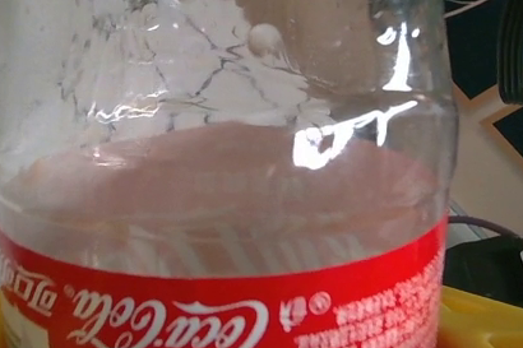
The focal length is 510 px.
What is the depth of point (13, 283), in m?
0.061
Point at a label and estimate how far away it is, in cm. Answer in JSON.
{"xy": [333, 346], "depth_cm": 5.5}
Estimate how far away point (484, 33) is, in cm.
58.9
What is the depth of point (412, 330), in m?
0.062
